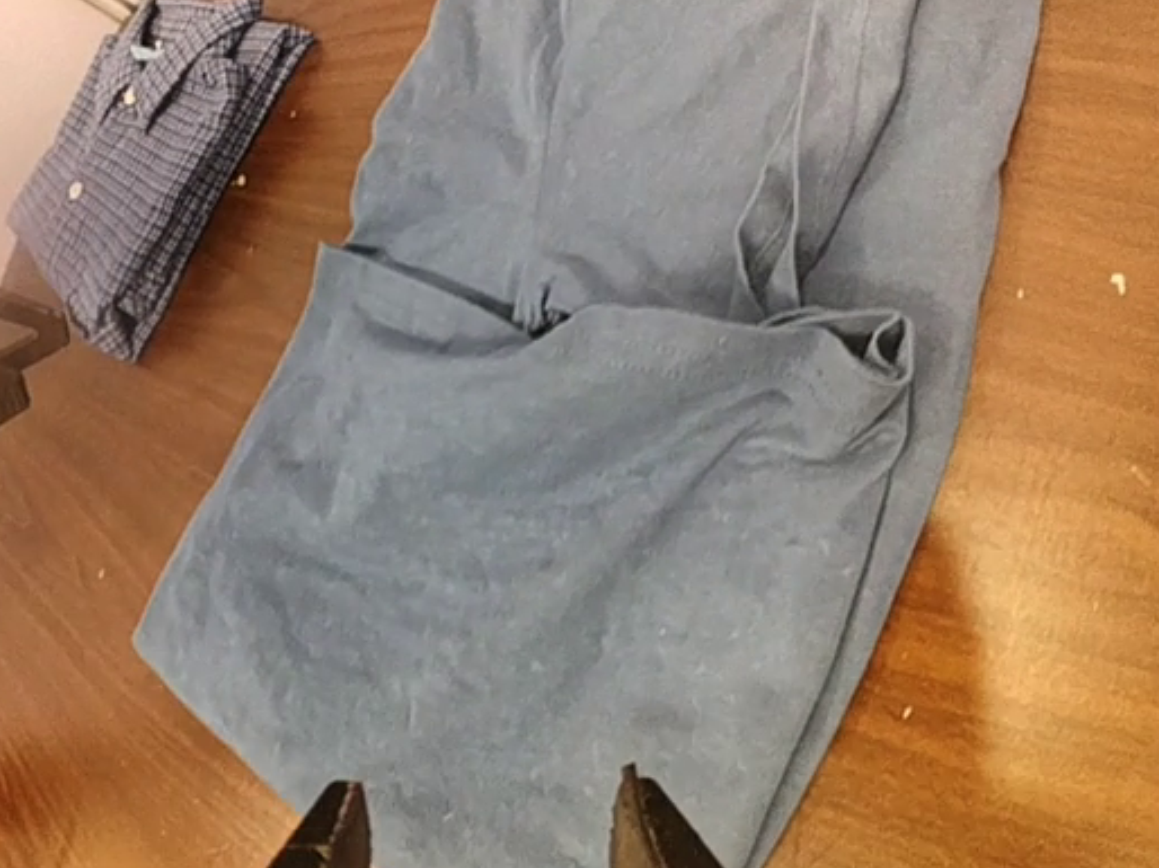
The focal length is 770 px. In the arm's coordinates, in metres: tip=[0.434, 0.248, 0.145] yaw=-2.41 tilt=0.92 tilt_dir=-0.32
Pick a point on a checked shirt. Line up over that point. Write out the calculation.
Checked shirt: pixel (165, 147)
Going straight down, the gripper lands at: (734, 734)
Offset right in the image ≈ -0.287 m
Offset up in the image ≈ 0.315 m
Image right, in the arm's axes = (cos(yaw), sin(yaw)) = (cos(-2.41), sin(-2.41)) = (-0.744, -0.668)
Image up, in the arm's axes = (-sin(yaw), cos(yaw)) = (0.668, -0.744)
Move = offset right × image right + offset up × image up = -0.287 × (-0.744, -0.668) + 0.315 × (0.668, -0.744) = (0.424, -0.043) m
New position = tip + move = (0.434, 0.248) + (0.424, -0.043) = (0.858, 0.205) m
Length of the move = √(0.424² + (-0.043)²) = 0.426 m
Already lined up (within 0.02 m)? 0.426 ≥ 0.02, so no
